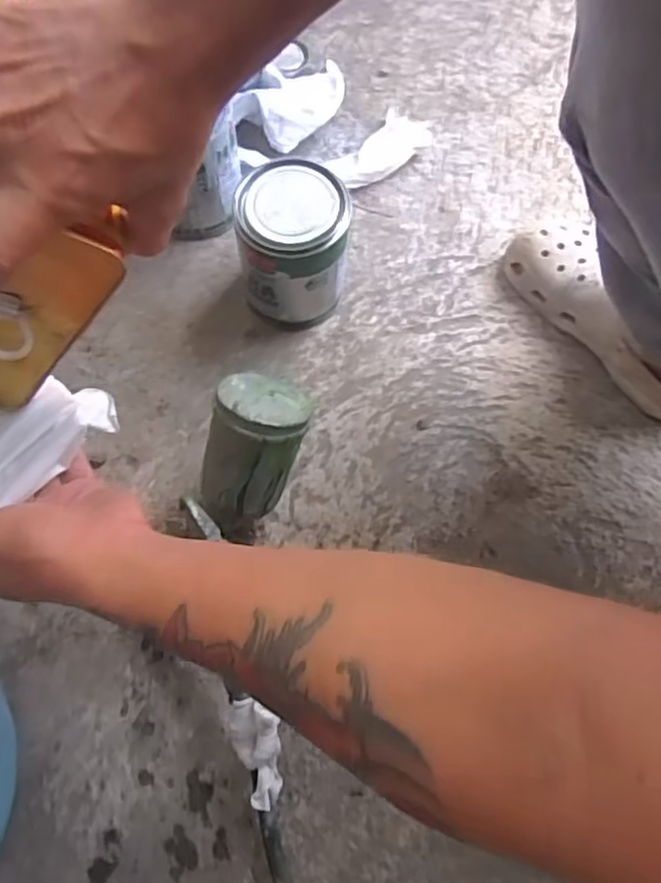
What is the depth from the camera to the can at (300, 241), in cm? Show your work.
Opposite edges: (292, 157), (292, 327)
Real span across the view ≈ 16.6 cm
Span in the image = 327 - 157 = 170 px
Focal length ≈ 670 px
Depth = focal length · real span / span in the image = 670 · 16.6 / 170 = 65.4 cm
